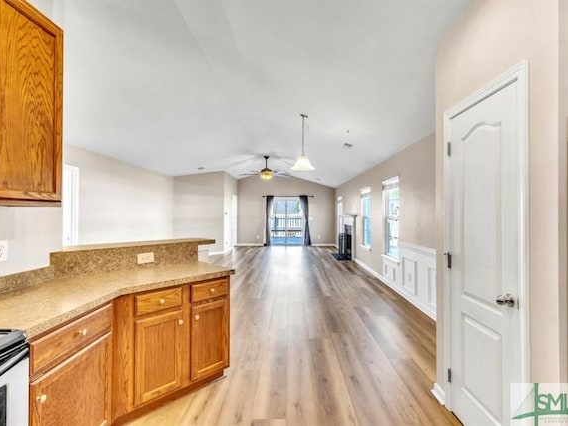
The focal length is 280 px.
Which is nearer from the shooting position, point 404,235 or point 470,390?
point 470,390

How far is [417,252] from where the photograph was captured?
13.4ft

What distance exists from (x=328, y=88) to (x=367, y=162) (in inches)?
126

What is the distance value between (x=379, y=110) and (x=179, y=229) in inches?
326

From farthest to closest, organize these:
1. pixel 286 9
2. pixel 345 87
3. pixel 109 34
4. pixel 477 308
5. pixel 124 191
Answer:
pixel 124 191, pixel 345 87, pixel 109 34, pixel 286 9, pixel 477 308

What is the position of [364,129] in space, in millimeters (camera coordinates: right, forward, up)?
(1206, 4187, 1246)

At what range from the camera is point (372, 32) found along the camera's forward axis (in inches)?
84.3

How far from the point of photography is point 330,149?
5.89 m

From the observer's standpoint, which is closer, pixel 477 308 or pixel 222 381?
pixel 477 308

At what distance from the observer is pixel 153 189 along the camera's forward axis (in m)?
8.54

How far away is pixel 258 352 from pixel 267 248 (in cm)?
811

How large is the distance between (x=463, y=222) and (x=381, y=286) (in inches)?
148

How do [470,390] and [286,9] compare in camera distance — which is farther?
[286,9]

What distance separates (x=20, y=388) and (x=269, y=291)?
3.87 m

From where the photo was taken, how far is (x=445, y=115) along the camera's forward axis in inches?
78.8

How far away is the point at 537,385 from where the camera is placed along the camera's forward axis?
127cm

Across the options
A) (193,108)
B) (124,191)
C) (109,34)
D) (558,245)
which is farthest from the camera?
(124,191)

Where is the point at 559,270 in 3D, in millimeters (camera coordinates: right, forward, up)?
(1163, 1160, -244)

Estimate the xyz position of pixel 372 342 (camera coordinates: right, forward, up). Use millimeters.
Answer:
(928, 2931, -1350)

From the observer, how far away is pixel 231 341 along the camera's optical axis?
2962 mm

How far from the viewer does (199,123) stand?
5.10 meters

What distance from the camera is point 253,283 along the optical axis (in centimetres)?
543

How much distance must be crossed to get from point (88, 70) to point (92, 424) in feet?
10.5
